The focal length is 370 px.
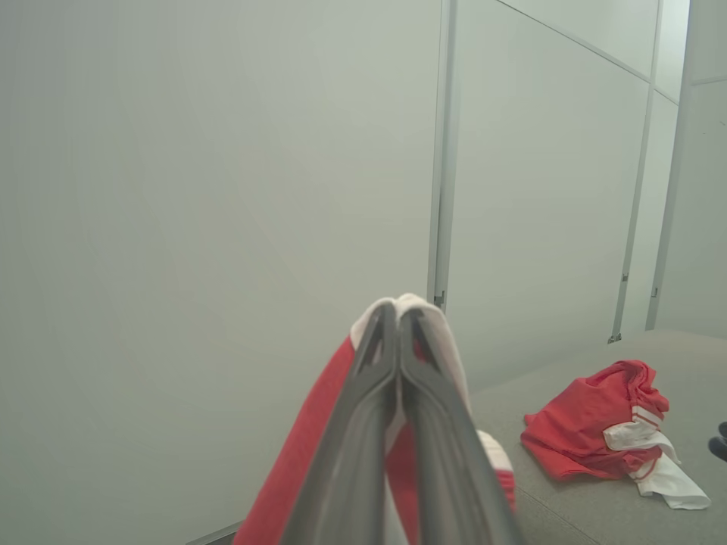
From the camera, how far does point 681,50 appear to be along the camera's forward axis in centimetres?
124.8

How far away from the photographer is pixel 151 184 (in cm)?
59.8

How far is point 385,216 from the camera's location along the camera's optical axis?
32.90 inches

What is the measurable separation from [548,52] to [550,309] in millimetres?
804

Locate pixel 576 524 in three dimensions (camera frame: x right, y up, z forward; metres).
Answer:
(0.257, -0.307, 0.400)

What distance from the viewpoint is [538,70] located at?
0.996 m

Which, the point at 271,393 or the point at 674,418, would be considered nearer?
the point at 674,418

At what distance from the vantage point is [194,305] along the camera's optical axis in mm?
655

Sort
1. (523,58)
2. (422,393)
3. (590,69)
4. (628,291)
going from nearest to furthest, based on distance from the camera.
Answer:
(422,393), (523,58), (590,69), (628,291)

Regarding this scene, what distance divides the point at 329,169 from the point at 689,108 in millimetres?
1393

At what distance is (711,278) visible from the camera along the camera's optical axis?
1170mm

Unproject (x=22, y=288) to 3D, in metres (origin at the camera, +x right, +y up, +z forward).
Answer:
(-0.465, -0.021, 0.534)

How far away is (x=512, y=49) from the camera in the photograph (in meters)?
0.936

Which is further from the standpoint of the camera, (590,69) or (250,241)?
(590,69)

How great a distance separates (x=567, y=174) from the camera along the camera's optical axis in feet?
3.769

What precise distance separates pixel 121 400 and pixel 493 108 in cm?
101.3

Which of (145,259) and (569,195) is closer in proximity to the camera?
(145,259)

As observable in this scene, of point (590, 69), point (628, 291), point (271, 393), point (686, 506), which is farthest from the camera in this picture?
point (628, 291)

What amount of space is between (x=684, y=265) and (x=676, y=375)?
788 millimetres

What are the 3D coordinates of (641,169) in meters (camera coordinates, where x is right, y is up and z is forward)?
(1.119, 0.421, 1.370)

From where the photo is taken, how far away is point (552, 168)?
3.620 feet

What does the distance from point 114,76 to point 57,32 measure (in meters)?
0.077

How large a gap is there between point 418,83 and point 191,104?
46.7 centimetres
